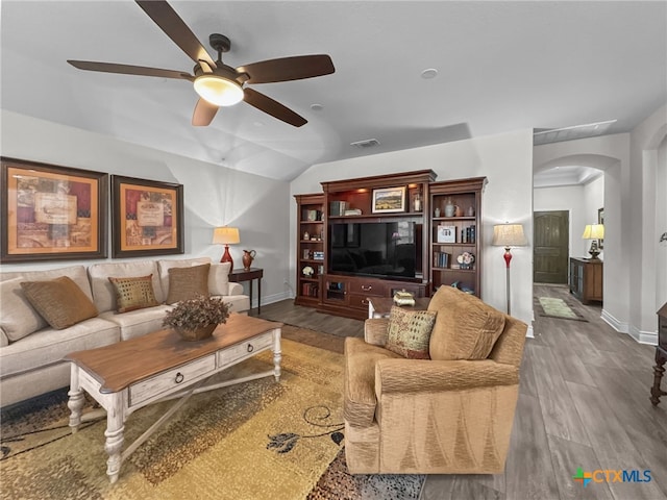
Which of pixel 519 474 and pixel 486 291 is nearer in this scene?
pixel 519 474

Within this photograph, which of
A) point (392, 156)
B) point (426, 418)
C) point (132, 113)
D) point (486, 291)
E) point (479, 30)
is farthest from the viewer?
point (392, 156)

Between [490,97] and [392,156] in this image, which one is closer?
[490,97]

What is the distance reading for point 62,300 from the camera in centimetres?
228

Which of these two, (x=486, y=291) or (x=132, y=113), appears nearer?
(x=132, y=113)

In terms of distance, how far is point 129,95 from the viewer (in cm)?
272

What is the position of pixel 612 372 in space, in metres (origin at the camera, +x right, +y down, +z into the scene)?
(2.66, 1.17, 2.52)

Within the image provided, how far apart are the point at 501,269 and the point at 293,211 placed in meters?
3.91

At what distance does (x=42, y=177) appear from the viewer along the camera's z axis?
2.71 meters

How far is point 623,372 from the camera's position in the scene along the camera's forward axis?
99.1 inches

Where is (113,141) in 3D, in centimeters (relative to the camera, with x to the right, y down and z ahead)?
(-268, -132, 321)

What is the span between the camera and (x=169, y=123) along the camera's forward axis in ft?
10.5

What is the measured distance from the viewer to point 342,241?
4.58 meters

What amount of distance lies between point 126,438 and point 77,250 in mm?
2334

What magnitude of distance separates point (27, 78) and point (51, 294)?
1.90 metres

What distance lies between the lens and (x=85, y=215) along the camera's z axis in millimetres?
3006

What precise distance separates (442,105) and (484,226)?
179cm

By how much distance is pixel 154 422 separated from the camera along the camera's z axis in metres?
1.80

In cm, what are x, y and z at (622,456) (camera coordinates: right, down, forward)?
(170, 121, 155)

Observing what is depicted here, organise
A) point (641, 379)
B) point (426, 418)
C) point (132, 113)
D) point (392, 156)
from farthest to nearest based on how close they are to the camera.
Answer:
point (392, 156), point (132, 113), point (641, 379), point (426, 418)

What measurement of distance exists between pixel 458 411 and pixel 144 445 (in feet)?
6.02

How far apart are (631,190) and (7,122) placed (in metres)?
7.20

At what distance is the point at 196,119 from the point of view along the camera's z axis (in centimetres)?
231
